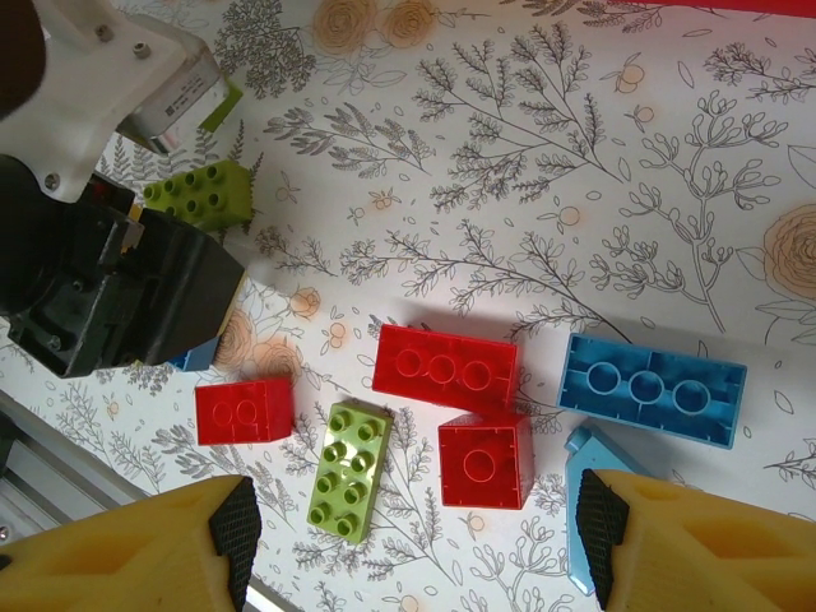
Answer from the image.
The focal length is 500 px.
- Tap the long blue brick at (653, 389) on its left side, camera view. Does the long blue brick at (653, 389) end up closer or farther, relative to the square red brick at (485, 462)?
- farther
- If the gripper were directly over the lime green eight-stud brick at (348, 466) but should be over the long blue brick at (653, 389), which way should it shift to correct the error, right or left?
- right
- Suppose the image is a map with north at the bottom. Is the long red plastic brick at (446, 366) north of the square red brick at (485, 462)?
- no
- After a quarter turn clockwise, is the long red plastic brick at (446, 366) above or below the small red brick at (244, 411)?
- below
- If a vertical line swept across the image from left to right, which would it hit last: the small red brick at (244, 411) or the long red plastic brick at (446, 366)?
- the long red plastic brick
